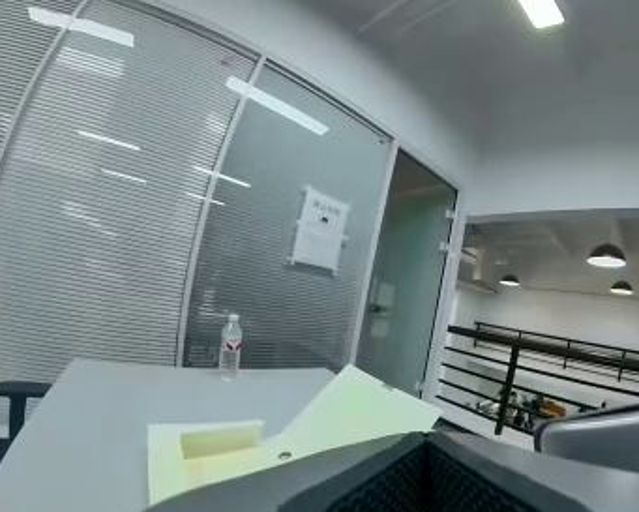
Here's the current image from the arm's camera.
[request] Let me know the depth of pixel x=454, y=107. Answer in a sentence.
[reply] The camera depth at pixel x=454, y=107 is 2.37 metres.
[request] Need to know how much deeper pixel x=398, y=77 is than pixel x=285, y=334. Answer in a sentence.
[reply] Pixel x=398, y=77 is farther from the camera than pixel x=285, y=334 by 0.40 metres.
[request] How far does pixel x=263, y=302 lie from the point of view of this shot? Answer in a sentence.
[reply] Pixel x=263, y=302 has a depth from the camera of 1.62 metres.
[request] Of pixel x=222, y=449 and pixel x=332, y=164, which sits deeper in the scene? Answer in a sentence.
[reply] Checking pixel x=222, y=449 against pixel x=332, y=164, the farther from the camera turns out to be pixel x=332, y=164.
